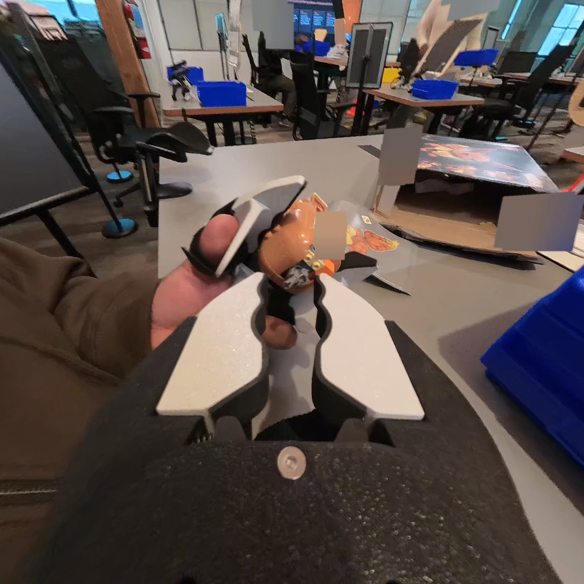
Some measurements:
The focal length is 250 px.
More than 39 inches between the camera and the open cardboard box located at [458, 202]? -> No.
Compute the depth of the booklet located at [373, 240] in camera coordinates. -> About 14.3 inches.
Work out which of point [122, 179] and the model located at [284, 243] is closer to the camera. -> The model located at [284, 243].
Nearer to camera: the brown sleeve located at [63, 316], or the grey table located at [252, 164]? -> The brown sleeve.
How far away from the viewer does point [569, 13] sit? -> About 169.7 inches.
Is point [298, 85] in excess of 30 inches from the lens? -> Yes.
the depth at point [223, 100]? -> About 59.6 inches.
